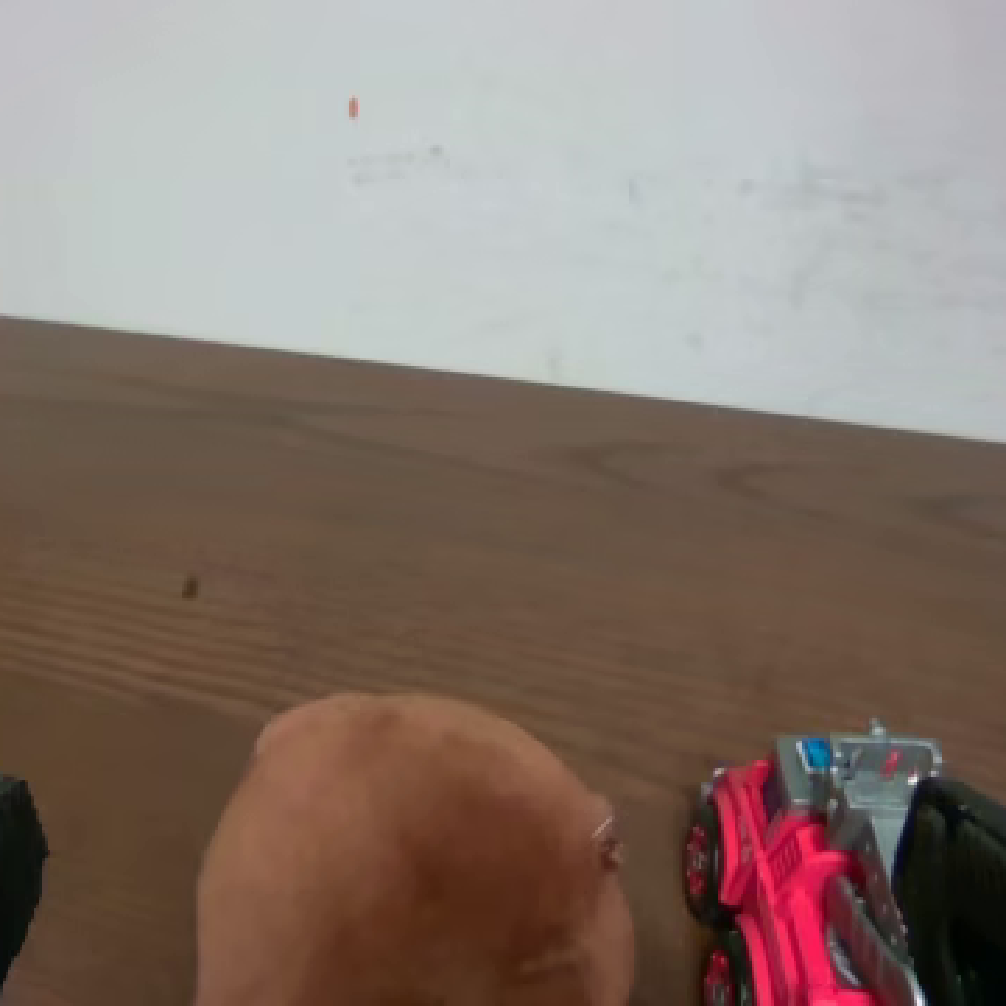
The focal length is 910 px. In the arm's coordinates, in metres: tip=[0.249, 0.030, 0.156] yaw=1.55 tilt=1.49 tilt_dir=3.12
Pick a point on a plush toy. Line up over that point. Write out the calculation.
Plush toy: pixel (406, 856)
Going straight down, the gripper lands: below the image
Offset right in the image ≈ -0.004 m
Offset up in the image ≈ 0.067 m
Image right, in the arm's axes = (cos(yaw), sin(yaw)) = (cos(1.55), sin(1.55)) = (0.021, 1.000)
Image up, in the arm's axes = (-sin(yaw), cos(yaw)) = (-1.000, 0.021)
Move = offset right × image right + offset up × image up = -0.004 × (0.021, 1.000) + 0.067 × (-1.000, 0.021) = (-0.067, -0.003) m
Goal = tip + move = (0.249, 0.030) + (-0.067, -0.003) = (0.182, 0.027) m
Length of the move = √((-0.067)² + (-0.003)²) = 0.067 m
Lined up before moving (within 0.02 m)? 0.067 ≥ 0.02, so no
